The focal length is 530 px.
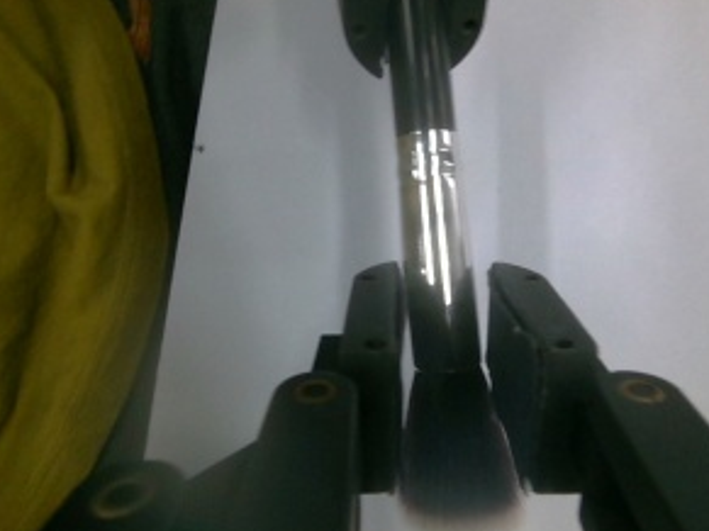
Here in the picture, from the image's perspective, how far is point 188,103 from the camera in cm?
27.5

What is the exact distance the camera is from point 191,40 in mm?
288

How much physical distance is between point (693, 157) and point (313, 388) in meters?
0.150

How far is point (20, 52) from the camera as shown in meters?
0.239

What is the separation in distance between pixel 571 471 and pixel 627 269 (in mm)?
100

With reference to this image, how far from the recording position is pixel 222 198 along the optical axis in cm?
16.2

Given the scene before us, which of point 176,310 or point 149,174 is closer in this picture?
point 176,310

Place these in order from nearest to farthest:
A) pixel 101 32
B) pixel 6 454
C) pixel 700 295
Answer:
pixel 700 295
pixel 6 454
pixel 101 32

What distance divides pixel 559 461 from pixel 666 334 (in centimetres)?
10.1

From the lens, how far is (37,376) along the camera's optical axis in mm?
224

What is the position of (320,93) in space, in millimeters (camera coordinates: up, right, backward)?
(53, -10, -165)

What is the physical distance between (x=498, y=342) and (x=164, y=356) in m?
0.108

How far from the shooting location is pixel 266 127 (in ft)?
0.540

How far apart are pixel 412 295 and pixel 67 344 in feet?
0.619

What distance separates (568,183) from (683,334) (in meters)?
0.056

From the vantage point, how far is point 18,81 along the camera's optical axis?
23.3 centimetres

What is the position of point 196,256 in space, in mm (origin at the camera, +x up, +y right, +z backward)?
(2, -46, -160)

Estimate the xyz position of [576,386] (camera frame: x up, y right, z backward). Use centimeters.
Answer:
(-1.6, 2.9, -6.7)

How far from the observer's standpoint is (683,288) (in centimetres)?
15.0

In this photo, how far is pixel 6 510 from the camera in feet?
0.712

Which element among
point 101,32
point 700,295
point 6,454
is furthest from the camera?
point 101,32

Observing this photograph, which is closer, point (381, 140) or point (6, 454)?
point (381, 140)

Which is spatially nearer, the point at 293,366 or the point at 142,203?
the point at 293,366
